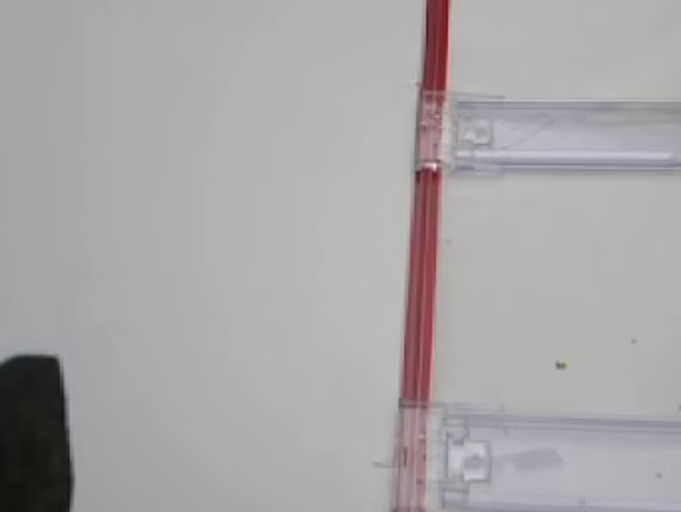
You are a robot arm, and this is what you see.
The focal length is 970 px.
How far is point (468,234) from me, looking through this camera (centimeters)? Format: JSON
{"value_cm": 38.1}
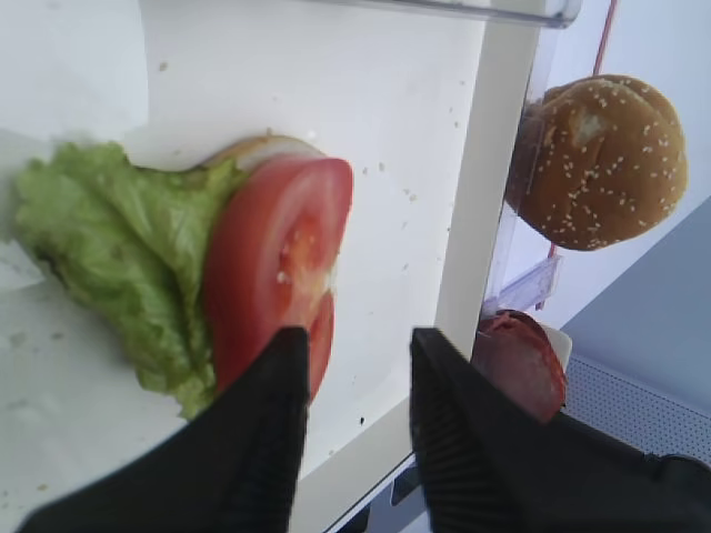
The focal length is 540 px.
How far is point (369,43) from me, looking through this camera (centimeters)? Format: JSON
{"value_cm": 20.8}
